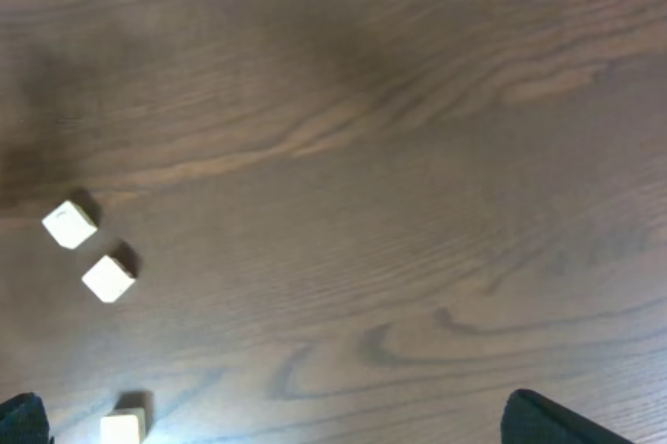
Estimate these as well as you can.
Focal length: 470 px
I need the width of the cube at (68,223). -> 36 millimetres.
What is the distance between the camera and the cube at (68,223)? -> 416 millimetres.
